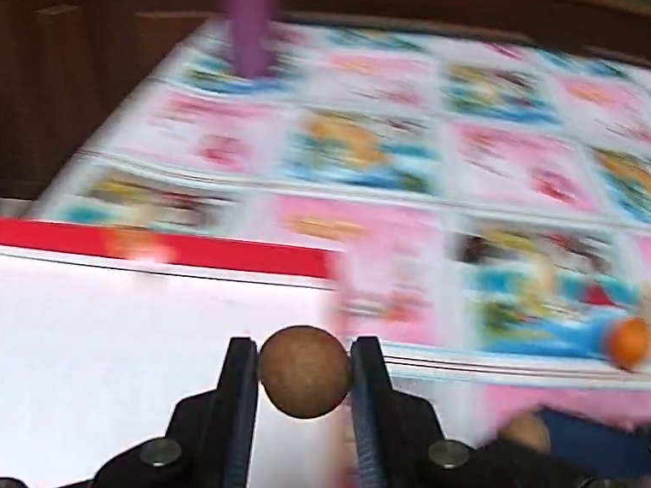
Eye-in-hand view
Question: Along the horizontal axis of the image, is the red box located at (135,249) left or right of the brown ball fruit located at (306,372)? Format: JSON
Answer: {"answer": "left"}

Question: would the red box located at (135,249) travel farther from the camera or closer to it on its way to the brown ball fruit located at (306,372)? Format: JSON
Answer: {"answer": "closer"}

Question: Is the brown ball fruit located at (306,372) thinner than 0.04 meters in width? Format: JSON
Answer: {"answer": true}

